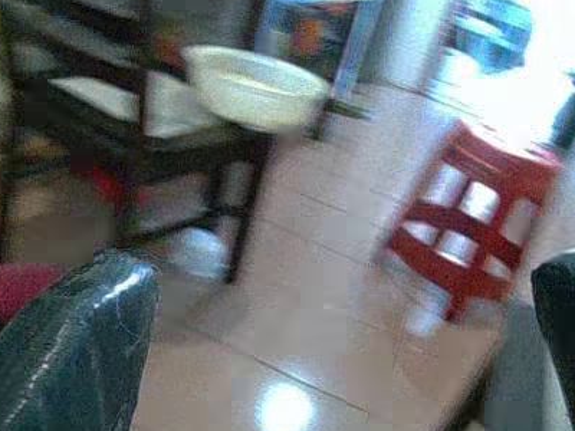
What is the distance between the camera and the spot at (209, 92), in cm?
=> roughly 105.0 centimeters
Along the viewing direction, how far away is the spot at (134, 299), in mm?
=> roughly 89 millimeters
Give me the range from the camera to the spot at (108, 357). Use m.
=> roughly 0.079 meters
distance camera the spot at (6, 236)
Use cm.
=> roughly 109.7 centimeters
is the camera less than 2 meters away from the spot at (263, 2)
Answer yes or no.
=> yes
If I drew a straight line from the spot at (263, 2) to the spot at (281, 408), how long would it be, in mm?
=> roughly 815 millimeters
